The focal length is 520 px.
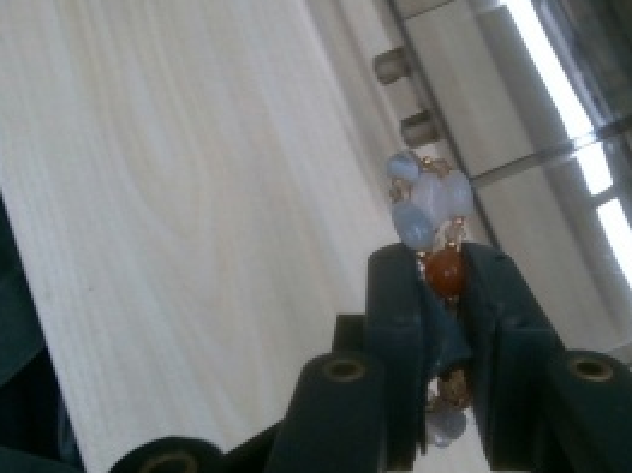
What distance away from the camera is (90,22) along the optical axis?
23.6cm

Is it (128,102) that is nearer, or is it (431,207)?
(431,207)

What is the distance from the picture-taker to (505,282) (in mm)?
85

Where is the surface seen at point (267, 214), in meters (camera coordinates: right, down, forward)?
(-0.019, -0.009, 0.217)

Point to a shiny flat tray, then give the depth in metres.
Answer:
[601,202], 0.210 metres

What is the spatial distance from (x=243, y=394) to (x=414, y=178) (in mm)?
134

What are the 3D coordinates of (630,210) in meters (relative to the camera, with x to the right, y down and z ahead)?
(0.135, -0.012, 0.209)

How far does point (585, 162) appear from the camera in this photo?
214 millimetres

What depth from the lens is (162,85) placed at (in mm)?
230

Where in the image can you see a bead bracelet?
(426, 210)

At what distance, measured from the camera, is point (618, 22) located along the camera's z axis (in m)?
0.22

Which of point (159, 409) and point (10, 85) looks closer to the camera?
point (159, 409)

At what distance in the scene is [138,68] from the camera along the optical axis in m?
0.23

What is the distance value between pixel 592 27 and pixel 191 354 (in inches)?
8.79

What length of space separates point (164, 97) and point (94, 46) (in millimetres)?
37

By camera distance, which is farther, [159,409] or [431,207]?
[159,409]

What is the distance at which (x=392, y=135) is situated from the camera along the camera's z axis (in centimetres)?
22.1

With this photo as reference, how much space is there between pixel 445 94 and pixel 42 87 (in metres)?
0.17

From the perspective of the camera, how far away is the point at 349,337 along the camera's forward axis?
8.5 cm
